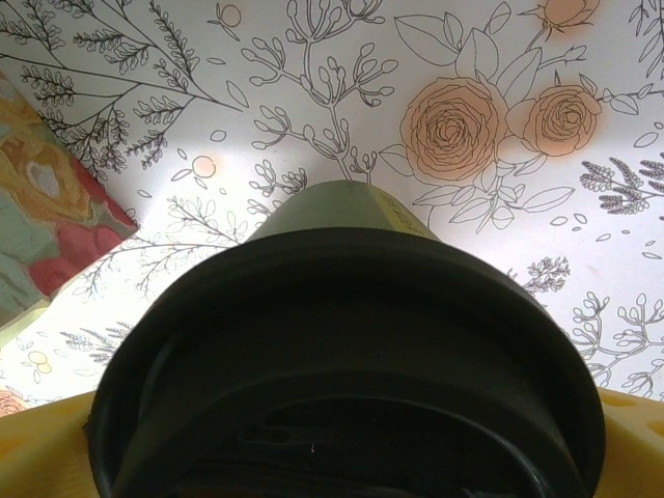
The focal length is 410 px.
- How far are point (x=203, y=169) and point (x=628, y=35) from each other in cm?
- 16.3 centimetres
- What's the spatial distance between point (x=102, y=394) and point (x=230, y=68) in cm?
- Straight line: 12.1 centimetres.
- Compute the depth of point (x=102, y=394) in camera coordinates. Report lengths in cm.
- Point (x=102, y=394) sits about 6.5 centimetres away.
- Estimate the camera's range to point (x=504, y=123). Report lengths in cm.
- The camera is 15.3 centimetres from point (x=504, y=123).
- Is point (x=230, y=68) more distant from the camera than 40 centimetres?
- No
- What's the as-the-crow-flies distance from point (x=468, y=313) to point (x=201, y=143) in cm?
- Best guess: 12.9 centimetres.
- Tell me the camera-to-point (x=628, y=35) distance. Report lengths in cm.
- Roughly 14.1 centimetres.
